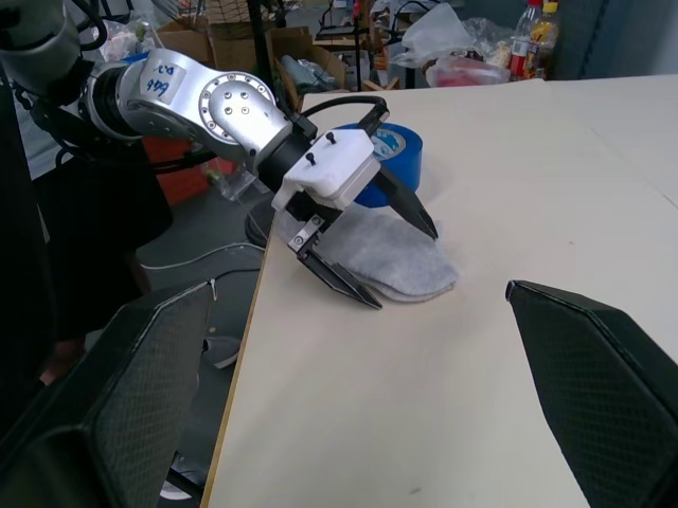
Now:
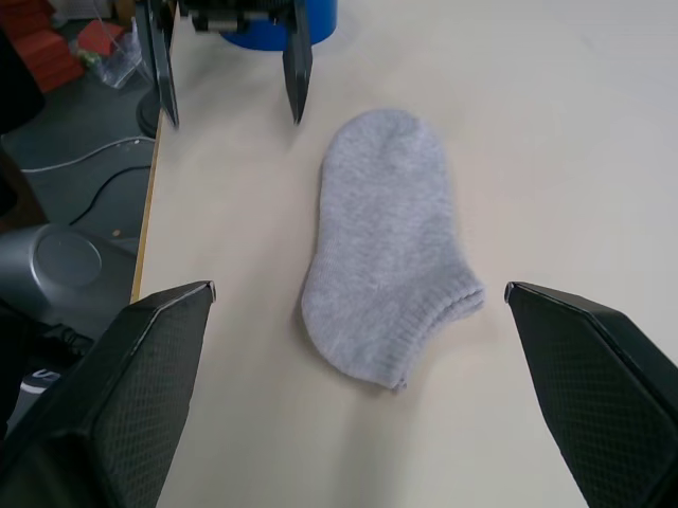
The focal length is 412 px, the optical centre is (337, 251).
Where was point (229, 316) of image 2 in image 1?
[299, 466]
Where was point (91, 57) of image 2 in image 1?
[216, 175]
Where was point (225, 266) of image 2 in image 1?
[301, 413]
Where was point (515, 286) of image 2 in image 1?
on the gripper
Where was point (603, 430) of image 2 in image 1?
on the gripper
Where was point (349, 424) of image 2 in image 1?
out of view
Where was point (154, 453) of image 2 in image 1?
on the gripper
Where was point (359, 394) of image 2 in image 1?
out of view
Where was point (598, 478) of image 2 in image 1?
on the gripper
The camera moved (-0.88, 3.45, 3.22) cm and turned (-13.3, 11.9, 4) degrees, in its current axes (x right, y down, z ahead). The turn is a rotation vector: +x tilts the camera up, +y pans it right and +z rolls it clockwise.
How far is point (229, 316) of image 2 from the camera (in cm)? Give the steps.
Match in image 1: (299, 466)
Lens distortion: small
Without the rotation = (299, 466) rotated by (13.3, -11.9, -4) degrees = (228, 366)
Parallax in y = 366 - 316 = 50 px
Pixels from centre = 366 - 251 = 115 px
Depth = (focal length · move down - pixels from centre · move ahead) / parallax = (412 · 3.45 - 115 · 3.22) / 50 = (1421.4 - 370.3) / 50 = 1051.1 / 50 = 21.0 cm
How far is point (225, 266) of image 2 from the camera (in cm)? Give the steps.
Match in image 1: (301, 413)
Lens distortion: small
Without the rotation = (301, 413) rotated by (13.3, -11.9, -4) degrees = (225, 319)
Parallax in y = 319 - 266 = 53 px
Pixels from centre = 319 - 251 = 68 px
Depth = (focal length · move down - pixels from centre · move ahead) / parallax = (412 · 3.45 - 68 · 3.22) / 53 = (1421.4 - 218.96) / 53 = 1202.44 / 53 = 22.7 cm
